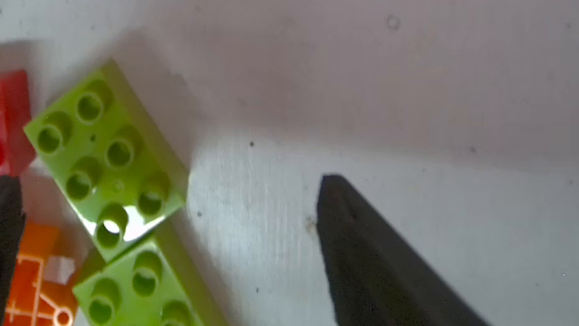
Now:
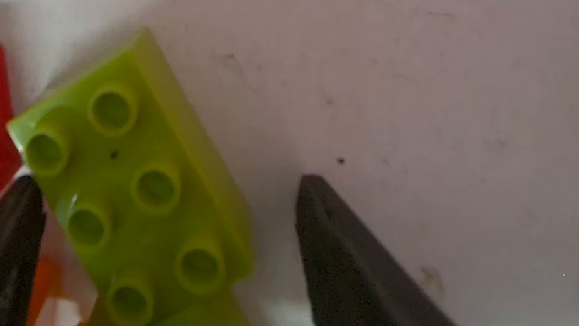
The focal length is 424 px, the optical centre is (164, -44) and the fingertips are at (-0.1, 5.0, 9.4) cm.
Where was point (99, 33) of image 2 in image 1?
[90, 60]
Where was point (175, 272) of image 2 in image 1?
[140, 207]
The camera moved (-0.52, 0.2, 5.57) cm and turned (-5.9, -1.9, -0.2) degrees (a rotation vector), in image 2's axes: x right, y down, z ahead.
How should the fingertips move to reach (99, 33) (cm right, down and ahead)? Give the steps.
Same point in image 1: (90, 60)
Lens distortion: small, but non-square pixels can throw off triangulation
Depth ≈ 10.4 cm
Right of the camera = (x − centre x) × depth ÷ focal length = (99 − 164) × 10.4 ÷ 424 = -1.6 cm
Down from the camera = (y − centre y) × depth ÷ focal length = (33 − (-44)) × 10.4 ÷ 424 = 1.9 cm
Offset = (right, down, depth) − fingertips = (-1.6, 1.9, 10.4) − (-0.1, 5.0, 9.4) = (-1.5, -3.1, 1.0) cm
Between the fingers? no
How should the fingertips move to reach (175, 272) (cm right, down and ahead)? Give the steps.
Same point in image 1: (140, 207)
Lens distortion: small
Corrected for the turn = (140, 207) rotated by (5.9, 1.9, 0.2) degrees = (154, 151)
Disparity in y = 151 − 272 = -121 px
Pixels from centre = 151 − (-44) = 195 px
Depth = (focal length × move down − pixels from centre × move ahead) ÷ disparity = (424 × 0.2 − 195 × 5.57) ÷ (-121) = (84.8 − 1086.15) ÷ (-121) = -1001.35 ÷ (-121) = 8.3 cm
Right of the camera ≈ 0.2 cm
Down from the camera ≈ 5.8 cm
Offset = (right, down, depth) − fingertips = (0.2, 5.8, 8.3) − (-0.1, 5.0, 9.4) = (0.3, 0.8, -1.1) cm
Between the fingers? yes
